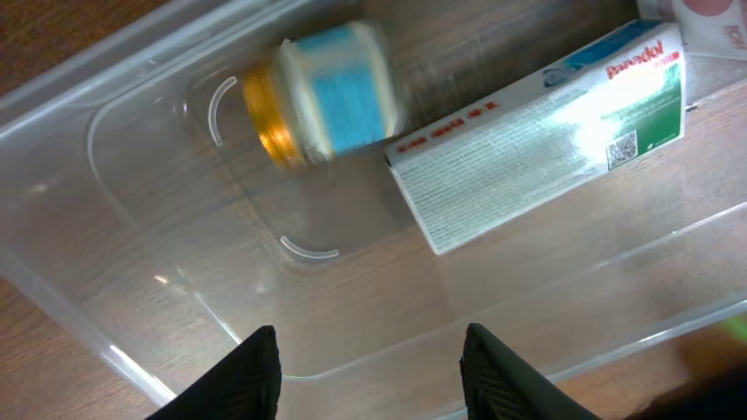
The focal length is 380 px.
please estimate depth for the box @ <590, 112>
around 0.151 metres
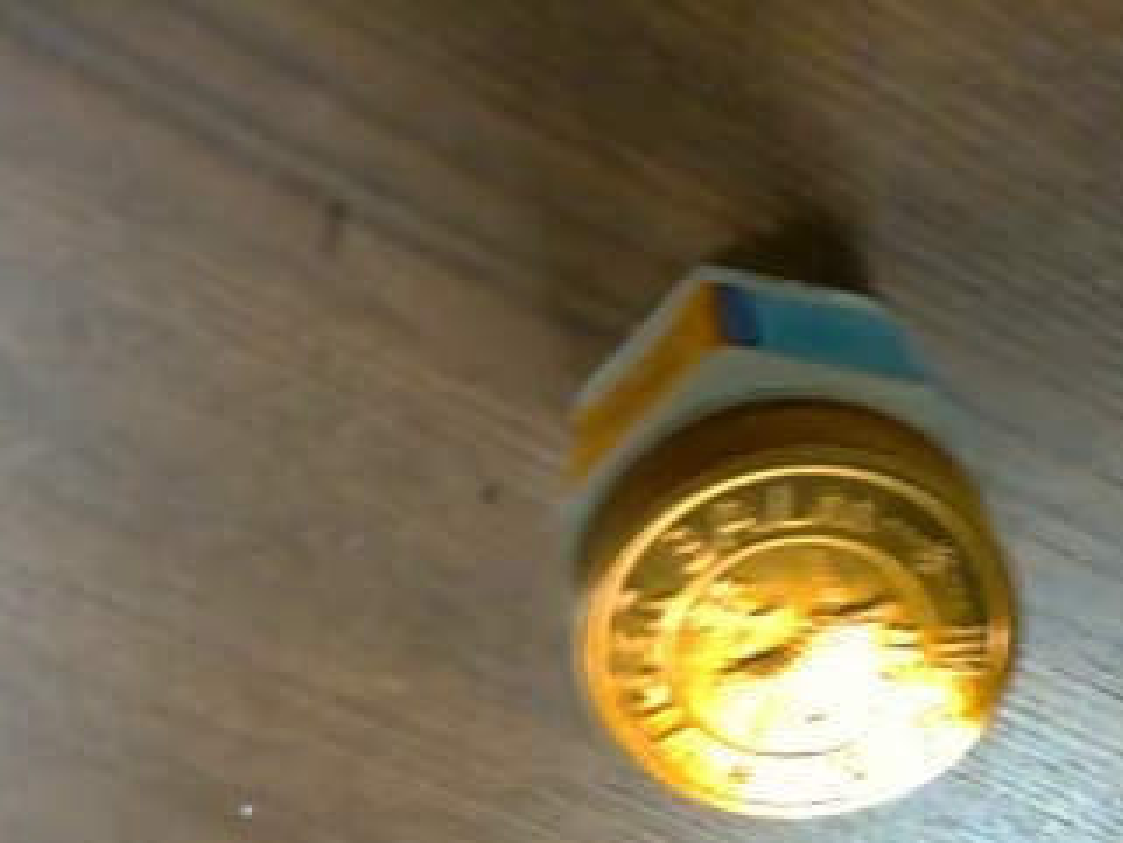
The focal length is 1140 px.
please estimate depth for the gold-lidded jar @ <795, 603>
around 0.094 metres
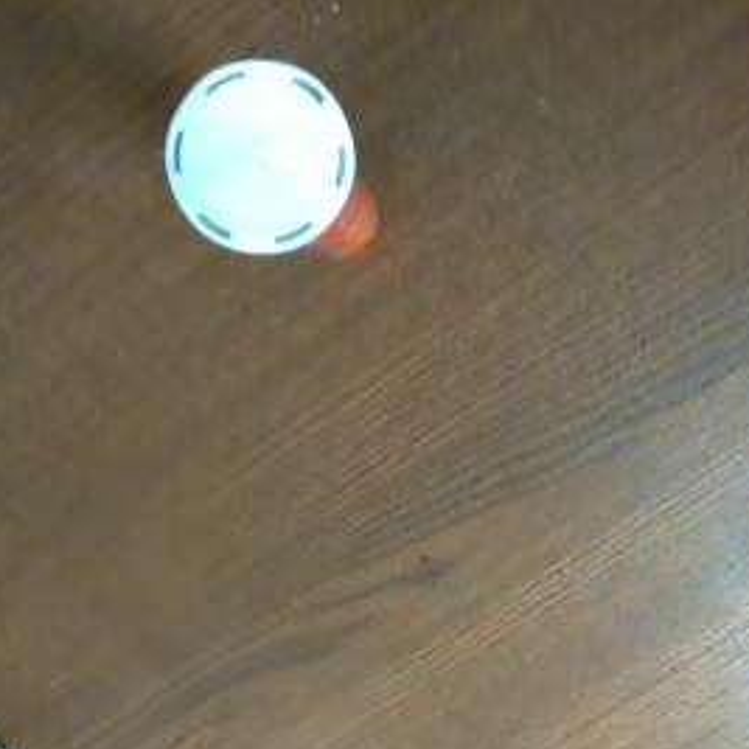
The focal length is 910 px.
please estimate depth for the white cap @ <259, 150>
around 0.165 metres
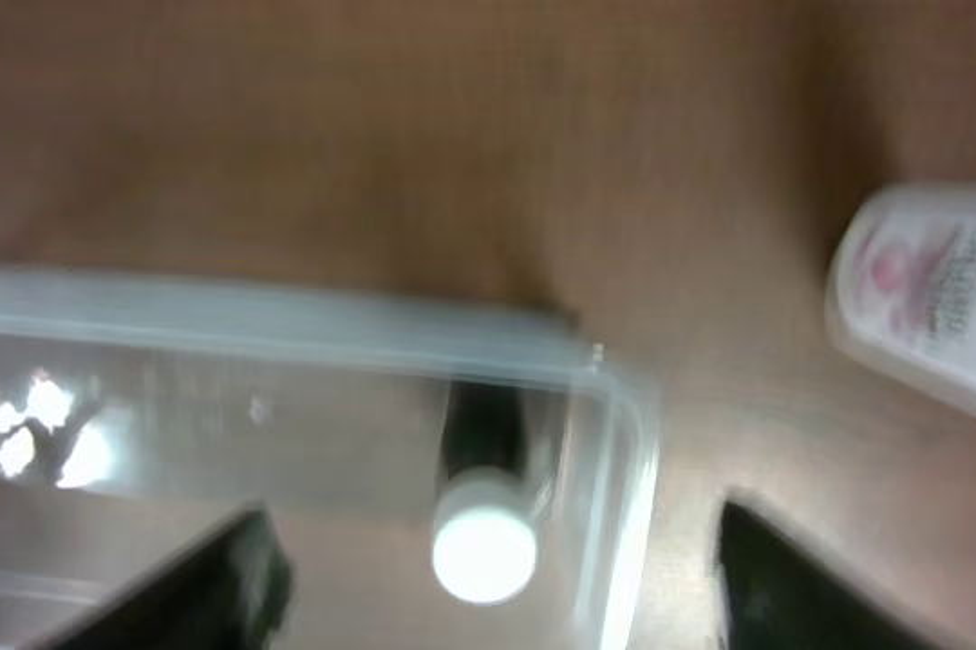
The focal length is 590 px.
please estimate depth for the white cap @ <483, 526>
around 0.167 metres
